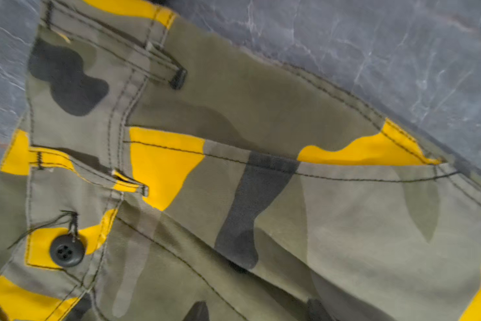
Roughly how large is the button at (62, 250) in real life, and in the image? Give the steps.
Real span ≈ 1.9 cm
Opposite edges: (49, 250), (84, 250)
Span in the image = 84 − 49 = 35 px
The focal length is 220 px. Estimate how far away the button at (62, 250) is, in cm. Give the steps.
Depth = focal length × real span / span in the image = 220 × 1.9 / 35 = 11.9 cm
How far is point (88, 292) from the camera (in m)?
0.132
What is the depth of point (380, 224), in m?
0.129
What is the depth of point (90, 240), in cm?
12.9
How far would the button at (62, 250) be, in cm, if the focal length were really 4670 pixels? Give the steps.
Depth = focal length × real span / span in the image = 4670 × 1.9 / 35 = 253.5 cm
